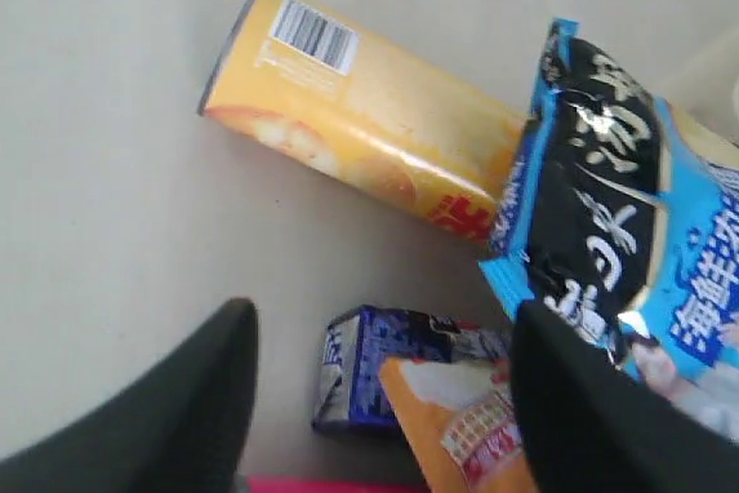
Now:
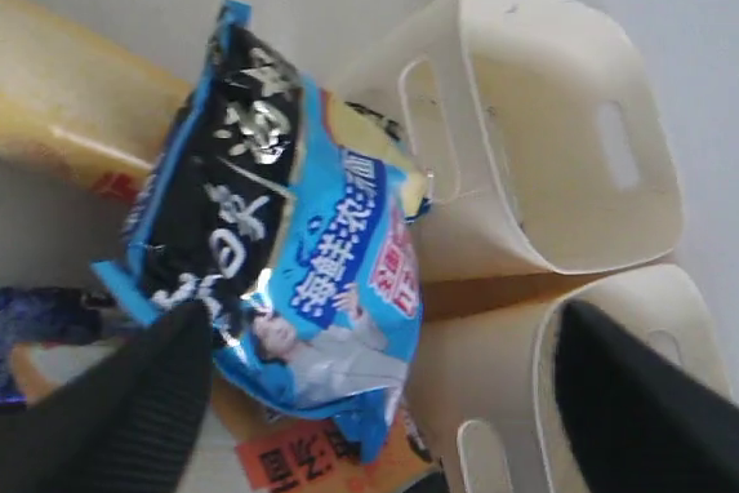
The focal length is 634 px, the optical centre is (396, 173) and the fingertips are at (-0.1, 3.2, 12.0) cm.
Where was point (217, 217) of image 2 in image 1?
[592, 223]
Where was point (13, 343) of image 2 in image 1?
[382, 359]
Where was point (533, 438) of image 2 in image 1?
out of view
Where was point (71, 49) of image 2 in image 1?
[416, 77]
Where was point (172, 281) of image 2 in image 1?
[557, 289]
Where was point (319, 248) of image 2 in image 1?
[699, 267]
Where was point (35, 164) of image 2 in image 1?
[382, 189]
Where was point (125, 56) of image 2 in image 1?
[458, 83]
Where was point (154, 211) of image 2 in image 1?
[527, 215]
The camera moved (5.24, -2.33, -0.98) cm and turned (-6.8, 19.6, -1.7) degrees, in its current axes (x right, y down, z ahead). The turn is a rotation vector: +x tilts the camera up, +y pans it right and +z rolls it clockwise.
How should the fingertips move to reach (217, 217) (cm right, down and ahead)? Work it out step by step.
Match in image 1: (592, 223)
Lens distortion: small
With the camera's turn undone = (592, 223) rotated by (6.8, -19.6, 1.7) degrees = (368, 149)
Disparity in x = 368 - 217 = 151 px
Pixels from centre = 368 - 396 = -28 px
Depth = (focal length * move right - pixels from centre * move ahead) / disparity = (634 * 5.24 - (-28) * (-0.98)) / 151 = (3322.16 - 27.44) / 151 = 3294.72 / 151 = 21.8 cm
Right of the camera = (x - centre x) * depth / focal length = (217 - 396) * 21.8 / 634 = -6.2 cm
Down from the camera = (y - centre y) * depth / focal length = (217 - 173) * 21.8 / 634 = 1.5 cm
From the fingertips = (right, down, depth) - fingertips = (-6.2, 1.5, 21.8) - (-0.1, 3.2, 12.0) = (-6.1, -1.7, 9.8) cm
Between the fingers? no
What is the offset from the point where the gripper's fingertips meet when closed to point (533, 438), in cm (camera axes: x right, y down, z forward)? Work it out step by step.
Match in image 1: out of view, so can't triangulate
Depth by eye ≈ 28.3 cm
Right of the camera ≈ 6.0 cm
Down from the camera ≈ 11.7 cm
From the fingertips = (right, down, depth) - fingertips = (6.0, 11.7, 28.3) - (-0.1, 3.2, 12.0) = (6.1, 8.5, 16.3) cm
Between the fingers? no
